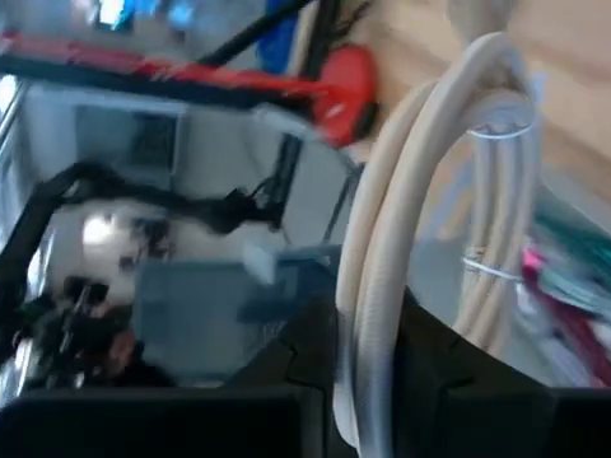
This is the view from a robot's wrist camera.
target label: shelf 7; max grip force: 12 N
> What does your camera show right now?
A bundled pale cable hangs close to the camera, with a blurry, cluttered workspace of equipment and containers behind it.
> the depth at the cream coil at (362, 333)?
3.1 in
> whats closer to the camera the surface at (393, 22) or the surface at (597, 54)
The surface at (597, 54)
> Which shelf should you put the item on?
shelf 7
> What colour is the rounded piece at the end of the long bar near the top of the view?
red
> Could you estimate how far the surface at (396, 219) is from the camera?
3.2 in
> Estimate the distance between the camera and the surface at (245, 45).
25.9 in
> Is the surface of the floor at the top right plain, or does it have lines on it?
it has lines on it
